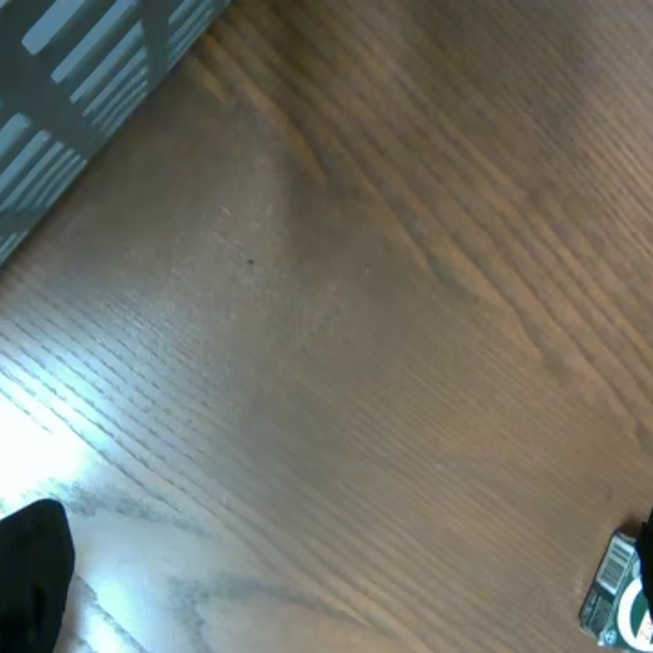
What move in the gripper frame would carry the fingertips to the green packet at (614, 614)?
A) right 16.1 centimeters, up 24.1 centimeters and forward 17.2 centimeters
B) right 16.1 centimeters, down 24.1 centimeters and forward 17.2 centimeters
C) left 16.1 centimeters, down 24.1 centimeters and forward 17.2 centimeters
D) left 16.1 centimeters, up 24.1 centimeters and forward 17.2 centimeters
B) right 16.1 centimeters, down 24.1 centimeters and forward 17.2 centimeters
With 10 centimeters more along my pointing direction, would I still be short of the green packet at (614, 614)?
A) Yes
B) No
A) Yes
